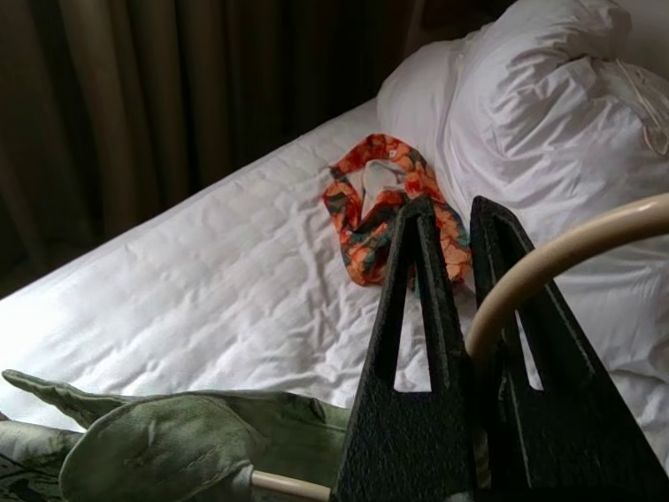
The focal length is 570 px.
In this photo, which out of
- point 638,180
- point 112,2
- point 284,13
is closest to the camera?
point 638,180

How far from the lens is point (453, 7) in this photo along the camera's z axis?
159.2 centimetres

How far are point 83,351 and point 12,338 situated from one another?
0.111 metres

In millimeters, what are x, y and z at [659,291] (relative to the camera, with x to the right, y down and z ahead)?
(550, 70, 896)

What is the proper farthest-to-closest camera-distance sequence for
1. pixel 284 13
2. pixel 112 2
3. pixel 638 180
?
pixel 284 13 > pixel 112 2 > pixel 638 180

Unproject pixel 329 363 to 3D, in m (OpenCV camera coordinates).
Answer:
(-0.006, 0.189, 0.973)

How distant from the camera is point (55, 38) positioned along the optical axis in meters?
1.692

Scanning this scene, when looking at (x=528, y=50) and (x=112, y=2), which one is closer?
(x=528, y=50)

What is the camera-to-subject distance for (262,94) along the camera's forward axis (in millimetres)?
2048

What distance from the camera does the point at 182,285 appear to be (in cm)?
106.2

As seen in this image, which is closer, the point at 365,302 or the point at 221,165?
the point at 365,302

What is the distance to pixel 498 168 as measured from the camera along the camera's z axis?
3.384 ft

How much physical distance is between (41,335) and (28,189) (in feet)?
3.419

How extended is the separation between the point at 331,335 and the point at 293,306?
0.090 meters

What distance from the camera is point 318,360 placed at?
97.6 centimetres

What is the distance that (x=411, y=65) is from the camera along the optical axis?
4.508 ft

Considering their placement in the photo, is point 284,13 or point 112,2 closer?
point 112,2

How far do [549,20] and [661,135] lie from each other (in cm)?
31.1

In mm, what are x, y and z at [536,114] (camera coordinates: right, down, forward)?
(363, -246, 976)

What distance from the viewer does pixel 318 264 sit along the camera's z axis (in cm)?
112.5

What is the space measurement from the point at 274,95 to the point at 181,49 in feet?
1.301

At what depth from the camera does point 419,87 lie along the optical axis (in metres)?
1.303

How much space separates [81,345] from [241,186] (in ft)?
1.517
